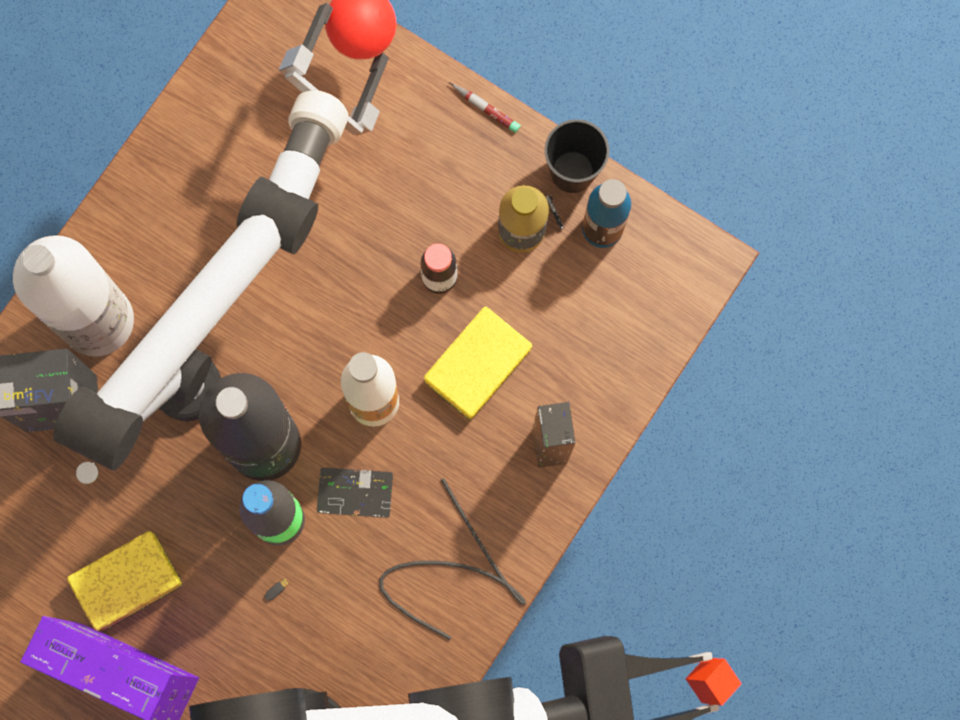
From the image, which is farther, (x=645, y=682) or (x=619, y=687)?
(x=645, y=682)

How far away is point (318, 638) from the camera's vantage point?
2145mm

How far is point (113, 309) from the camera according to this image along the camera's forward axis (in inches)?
82.48

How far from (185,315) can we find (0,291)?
40.38 inches

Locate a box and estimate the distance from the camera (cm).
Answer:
(109, 670), 192.9 cm

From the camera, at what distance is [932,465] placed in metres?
2.825

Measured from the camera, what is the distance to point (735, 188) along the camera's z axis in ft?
9.524

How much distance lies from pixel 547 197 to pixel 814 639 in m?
0.922

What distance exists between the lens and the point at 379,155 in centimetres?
225.2

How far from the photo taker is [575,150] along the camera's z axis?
2.244 meters

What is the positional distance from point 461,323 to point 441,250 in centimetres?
12.3

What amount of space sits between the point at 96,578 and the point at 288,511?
0.264 m

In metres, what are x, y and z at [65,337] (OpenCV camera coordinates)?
(-0.469, -0.025, 2.101)

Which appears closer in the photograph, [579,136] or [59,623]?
[59,623]

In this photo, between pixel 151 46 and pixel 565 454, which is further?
pixel 151 46

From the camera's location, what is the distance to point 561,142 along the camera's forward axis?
2.212 m

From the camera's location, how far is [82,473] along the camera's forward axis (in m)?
2.176

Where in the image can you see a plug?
[276,589]

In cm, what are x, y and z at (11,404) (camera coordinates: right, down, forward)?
(-51.0, 4.8, 202.0)
